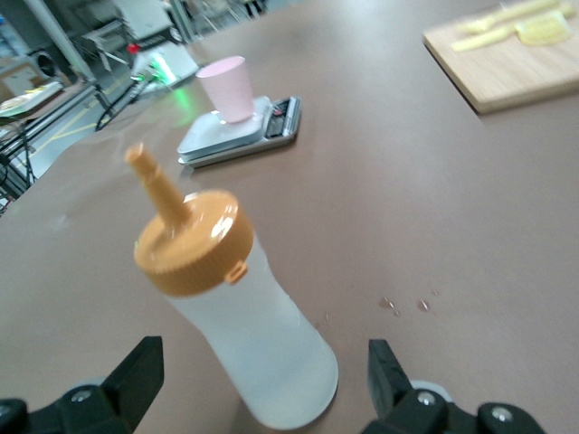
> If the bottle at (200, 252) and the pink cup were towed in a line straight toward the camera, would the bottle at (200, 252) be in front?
yes
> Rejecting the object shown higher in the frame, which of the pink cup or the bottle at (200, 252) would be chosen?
the bottle
